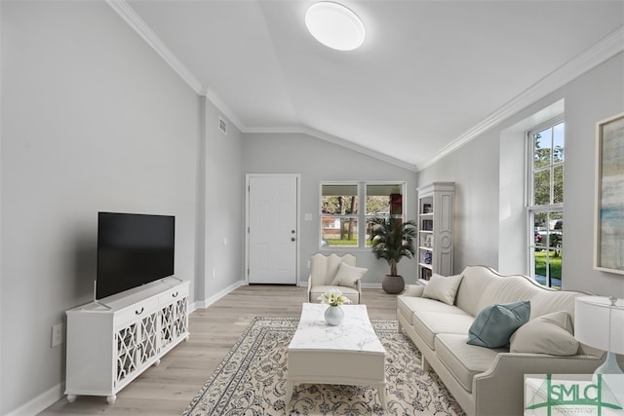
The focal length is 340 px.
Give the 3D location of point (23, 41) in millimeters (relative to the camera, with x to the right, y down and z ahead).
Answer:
(-1762, -1020, 2107)

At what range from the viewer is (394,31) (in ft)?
8.65

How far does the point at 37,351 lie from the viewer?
7.22ft

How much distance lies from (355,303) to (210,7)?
3.52 metres

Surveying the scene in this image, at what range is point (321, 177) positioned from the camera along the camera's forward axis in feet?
21.8

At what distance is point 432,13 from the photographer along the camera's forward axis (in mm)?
2299

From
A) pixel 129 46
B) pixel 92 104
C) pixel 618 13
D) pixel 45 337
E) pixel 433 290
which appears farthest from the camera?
pixel 433 290

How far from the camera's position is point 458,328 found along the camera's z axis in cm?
275

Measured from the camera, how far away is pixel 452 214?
4691 mm

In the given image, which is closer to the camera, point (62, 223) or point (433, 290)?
point (62, 223)

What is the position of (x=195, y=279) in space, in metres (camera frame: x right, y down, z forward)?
(-1.61, 0.98, 4.75)

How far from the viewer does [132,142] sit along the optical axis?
3.26 meters

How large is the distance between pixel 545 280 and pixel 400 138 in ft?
8.95

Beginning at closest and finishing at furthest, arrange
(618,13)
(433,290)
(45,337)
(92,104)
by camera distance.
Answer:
(618,13) → (45,337) → (92,104) → (433,290)

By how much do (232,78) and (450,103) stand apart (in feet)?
8.94

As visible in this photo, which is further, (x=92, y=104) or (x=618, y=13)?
(x=92, y=104)

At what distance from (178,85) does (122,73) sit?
1.15m

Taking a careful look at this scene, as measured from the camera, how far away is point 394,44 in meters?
2.79

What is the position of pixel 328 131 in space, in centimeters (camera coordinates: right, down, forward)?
(29, -139, 623)

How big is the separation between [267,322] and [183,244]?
4.74 feet

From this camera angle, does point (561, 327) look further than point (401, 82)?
No

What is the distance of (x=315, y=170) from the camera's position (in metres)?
6.66

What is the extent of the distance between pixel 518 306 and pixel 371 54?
2.31m
